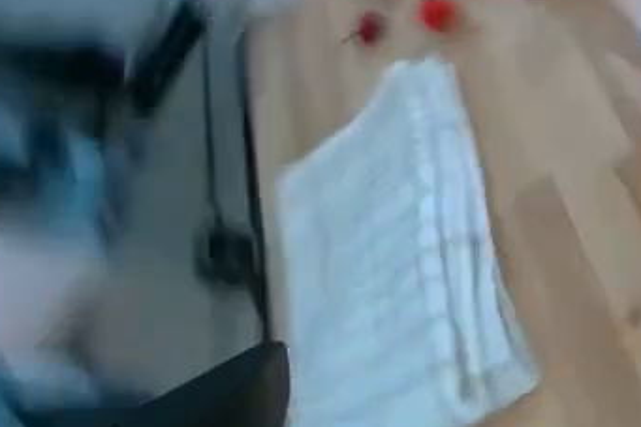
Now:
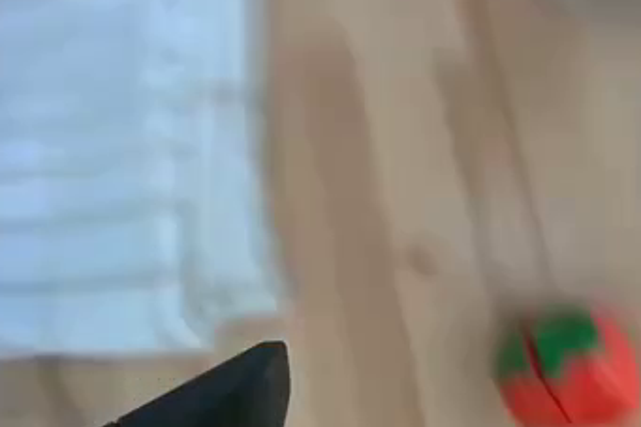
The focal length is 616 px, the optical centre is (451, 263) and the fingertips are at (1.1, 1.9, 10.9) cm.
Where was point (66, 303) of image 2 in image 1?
[388, 410]
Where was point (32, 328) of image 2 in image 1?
out of view
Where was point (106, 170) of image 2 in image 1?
[404, 311]
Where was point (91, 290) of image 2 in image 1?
[402, 395]
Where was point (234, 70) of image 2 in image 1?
[480, 223]
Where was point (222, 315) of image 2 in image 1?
[490, 393]
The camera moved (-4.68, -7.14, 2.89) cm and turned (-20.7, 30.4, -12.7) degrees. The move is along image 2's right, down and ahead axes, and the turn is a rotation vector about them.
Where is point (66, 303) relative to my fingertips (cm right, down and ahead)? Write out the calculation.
Match in image 1: (388, 410)
Lens distortion: small
Without the rotation = (388, 410) rotated by (20.7, -30.4, 12.7) degrees = (-10, 124)
Shift in y = 124 − 303 = -179 px
Pixels from centre = 124 − 263 = -139 px
Depth = (focal length × move down − pixels from centre × move ahead) ÷ shift = (616 × (-7.14) − (-139) × 2.89) ÷ (-179) = (-4398.24 − (-401.71)) ÷ (-179) = -3996.53 ÷ (-179) = 22.3 cm
Right of the camera ≈ -14.1 cm
Down from the camera ≈ 1.5 cm
From the fingertips = (right, down, depth) − fingertips = (-14.1, 1.5, 22.3) − (1.1, 1.9, 10.9) = (-15.2, -0.4, 11.4) cm
Between the fingers? no
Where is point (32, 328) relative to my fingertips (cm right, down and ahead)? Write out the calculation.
Match in image 1: out of view, so can't triangulate
Depth by eye ≈ 22.6 cm
Right of the camera ≈ -15.6 cm
Down from the camera ≈ 2.4 cm
From the fingertips = (right, down, depth) − fingertips = (-15.6, 2.4, 22.6) − (1.1, 1.9, 10.9) = (-16.7, 0.5, 11.7) cm
Between the fingers? no
